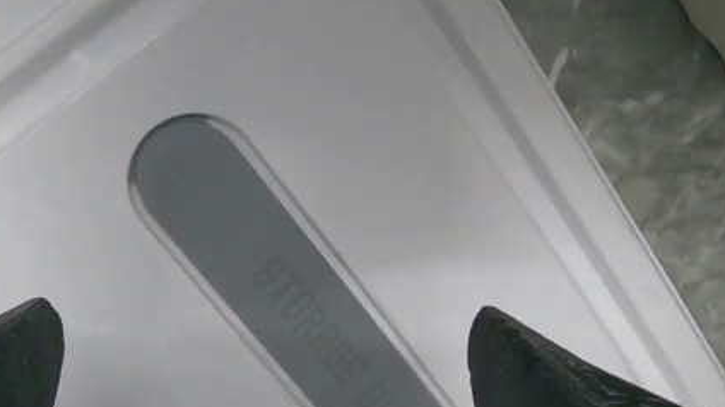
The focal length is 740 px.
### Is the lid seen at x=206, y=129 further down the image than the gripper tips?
no

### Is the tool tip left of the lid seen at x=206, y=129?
no

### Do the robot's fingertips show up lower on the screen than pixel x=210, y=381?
no

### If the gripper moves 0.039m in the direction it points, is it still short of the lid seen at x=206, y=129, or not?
yes

